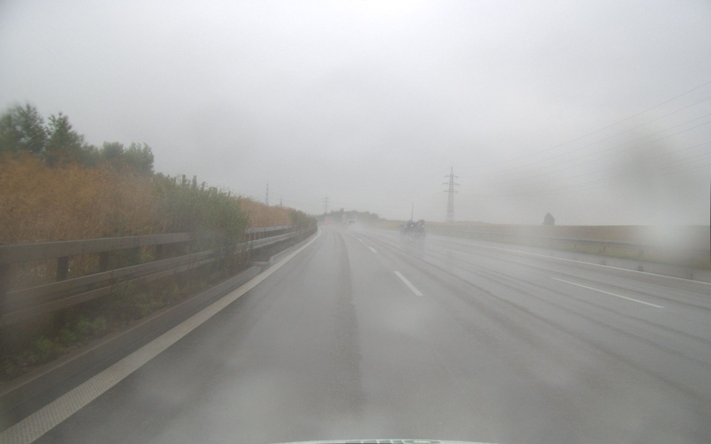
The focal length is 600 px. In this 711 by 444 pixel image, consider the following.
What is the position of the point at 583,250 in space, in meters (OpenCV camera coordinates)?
(12.64, 1.74, 33.97)

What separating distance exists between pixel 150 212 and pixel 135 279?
3701mm

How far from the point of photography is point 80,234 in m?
8.61

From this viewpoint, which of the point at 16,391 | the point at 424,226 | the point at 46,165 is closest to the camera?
the point at 16,391

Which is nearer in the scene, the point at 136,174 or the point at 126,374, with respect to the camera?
the point at 126,374

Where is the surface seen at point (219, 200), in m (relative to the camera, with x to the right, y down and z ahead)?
(-3.69, -0.44, 15.56)

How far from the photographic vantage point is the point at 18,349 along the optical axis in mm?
5850

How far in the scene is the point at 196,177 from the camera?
519 inches

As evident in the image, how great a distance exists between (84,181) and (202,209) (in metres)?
3.05

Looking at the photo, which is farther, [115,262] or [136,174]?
[136,174]

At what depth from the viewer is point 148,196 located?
1235cm

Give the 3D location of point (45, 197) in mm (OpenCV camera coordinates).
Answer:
(-4138, -261, 7844)

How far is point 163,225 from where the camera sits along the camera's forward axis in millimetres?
12712

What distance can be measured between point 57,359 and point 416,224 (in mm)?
53442

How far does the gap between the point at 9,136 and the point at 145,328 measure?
186 feet

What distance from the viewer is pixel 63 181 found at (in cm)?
904

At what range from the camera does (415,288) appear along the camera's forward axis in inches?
547

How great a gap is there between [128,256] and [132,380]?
16.2 feet

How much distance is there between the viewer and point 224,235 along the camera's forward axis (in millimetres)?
14866

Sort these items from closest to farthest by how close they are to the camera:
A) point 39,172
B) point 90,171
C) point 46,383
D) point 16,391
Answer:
point 16,391 → point 46,383 → point 39,172 → point 90,171

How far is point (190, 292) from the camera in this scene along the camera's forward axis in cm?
1135

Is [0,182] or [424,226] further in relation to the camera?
[424,226]

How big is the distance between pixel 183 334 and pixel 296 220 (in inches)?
1375
